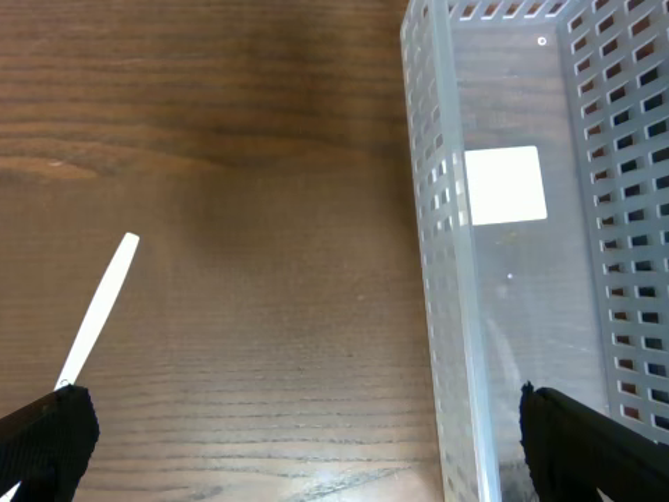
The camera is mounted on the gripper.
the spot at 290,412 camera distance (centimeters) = 25.7
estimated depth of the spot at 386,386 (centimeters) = 26.5
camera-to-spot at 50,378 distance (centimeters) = 24.2
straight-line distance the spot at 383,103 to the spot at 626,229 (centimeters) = 15.3
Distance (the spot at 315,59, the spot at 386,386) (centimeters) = 20.2
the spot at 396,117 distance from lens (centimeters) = 28.1
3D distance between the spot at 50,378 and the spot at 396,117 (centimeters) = 25.3
